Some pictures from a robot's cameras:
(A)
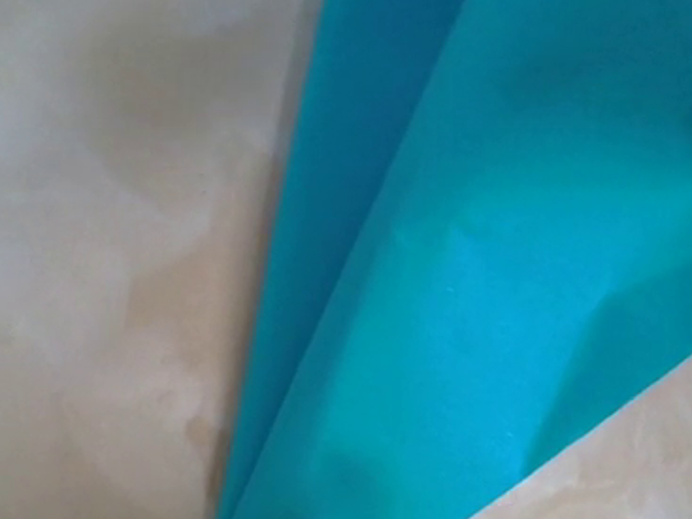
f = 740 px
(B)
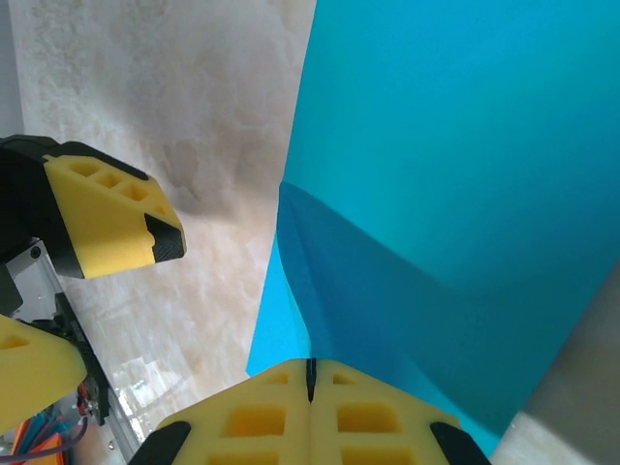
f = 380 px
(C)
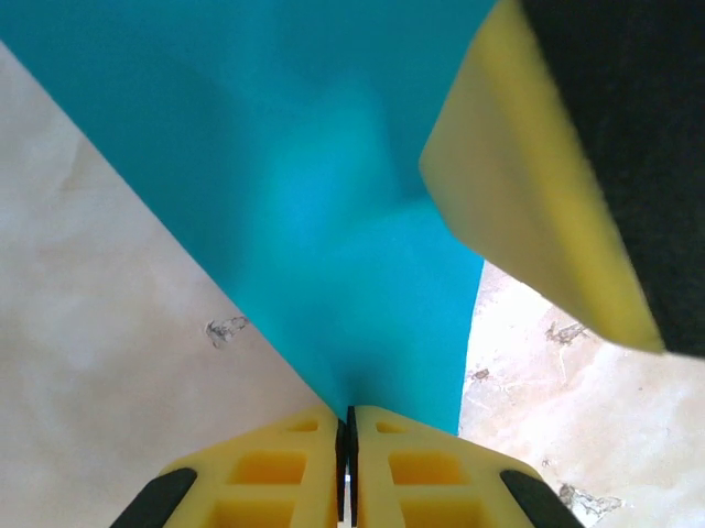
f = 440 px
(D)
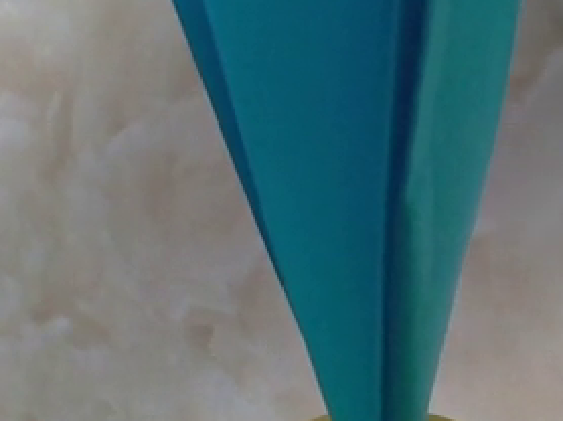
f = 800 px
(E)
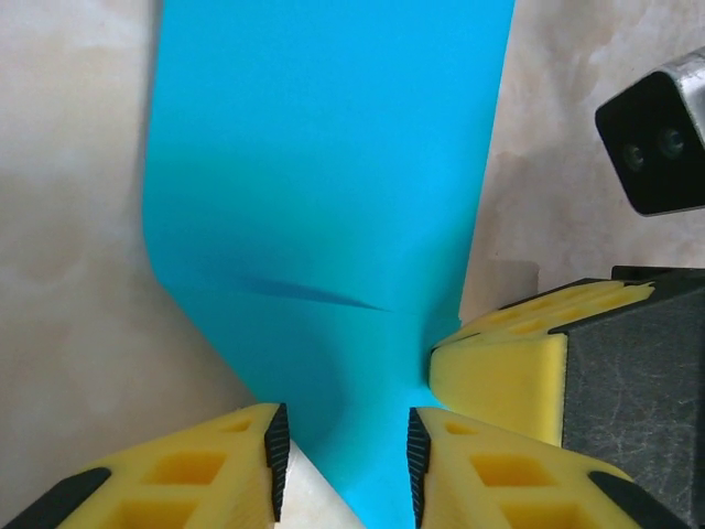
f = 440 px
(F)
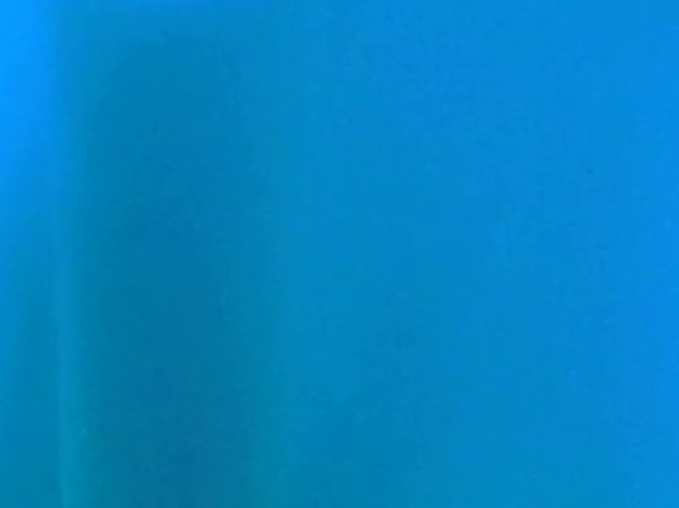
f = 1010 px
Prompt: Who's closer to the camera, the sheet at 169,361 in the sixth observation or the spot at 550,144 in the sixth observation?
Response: the sheet at 169,361 in the sixth observation

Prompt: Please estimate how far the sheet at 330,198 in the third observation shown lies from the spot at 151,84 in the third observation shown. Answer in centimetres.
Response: 4.4 centimetres

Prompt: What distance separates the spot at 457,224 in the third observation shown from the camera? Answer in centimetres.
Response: 7.1 centimetres

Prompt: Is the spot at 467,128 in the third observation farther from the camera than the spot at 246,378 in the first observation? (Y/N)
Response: N

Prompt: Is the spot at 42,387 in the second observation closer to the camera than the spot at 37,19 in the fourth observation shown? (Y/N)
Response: Y

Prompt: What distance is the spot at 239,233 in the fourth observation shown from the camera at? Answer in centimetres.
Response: 25.9 centimetres

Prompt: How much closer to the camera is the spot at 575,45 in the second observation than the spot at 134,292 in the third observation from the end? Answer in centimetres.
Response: 22.9 centimetres

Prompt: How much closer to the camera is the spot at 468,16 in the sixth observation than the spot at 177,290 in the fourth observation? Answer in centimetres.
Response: 18.0 centimetres

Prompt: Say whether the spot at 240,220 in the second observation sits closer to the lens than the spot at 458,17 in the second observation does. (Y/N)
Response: N

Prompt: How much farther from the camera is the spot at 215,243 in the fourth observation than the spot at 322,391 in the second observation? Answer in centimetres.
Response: 19.4 centimetres

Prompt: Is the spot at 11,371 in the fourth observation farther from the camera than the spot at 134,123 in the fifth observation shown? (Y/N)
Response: Y

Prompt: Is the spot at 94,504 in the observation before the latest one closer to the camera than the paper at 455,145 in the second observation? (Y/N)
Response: Y

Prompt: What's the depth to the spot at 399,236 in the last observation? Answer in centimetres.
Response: 10.6 centimetres

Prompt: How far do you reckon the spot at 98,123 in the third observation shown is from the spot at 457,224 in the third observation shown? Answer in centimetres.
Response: 7.6 centimetres

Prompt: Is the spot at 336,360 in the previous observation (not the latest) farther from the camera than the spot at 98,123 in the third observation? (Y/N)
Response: Y

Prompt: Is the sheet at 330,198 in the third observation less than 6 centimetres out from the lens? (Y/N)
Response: N

